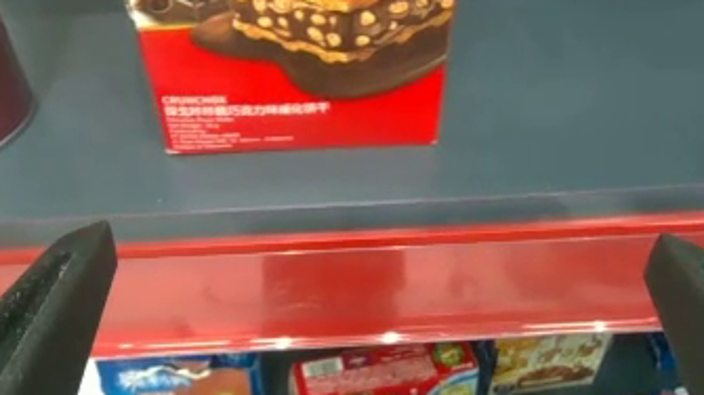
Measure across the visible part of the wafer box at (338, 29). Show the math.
Actual size ≈ 9.5 cm
Endpoints: (139, 29), (448, 29)
Size in the image = 448 - 139 = 309 px
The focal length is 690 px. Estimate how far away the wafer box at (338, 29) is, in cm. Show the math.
Distance from the camera = focal length · actual size / size in the image = 690 · 9.5 / 309 = 21.2 cm
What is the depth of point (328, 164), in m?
0.237
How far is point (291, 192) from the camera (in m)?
0.228
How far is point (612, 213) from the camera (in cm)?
22.9
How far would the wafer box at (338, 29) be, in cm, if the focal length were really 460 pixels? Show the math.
Distance from the camera = focal length · actual size / size in the image = 460 · 9.5 / 309 = 14.1 cm
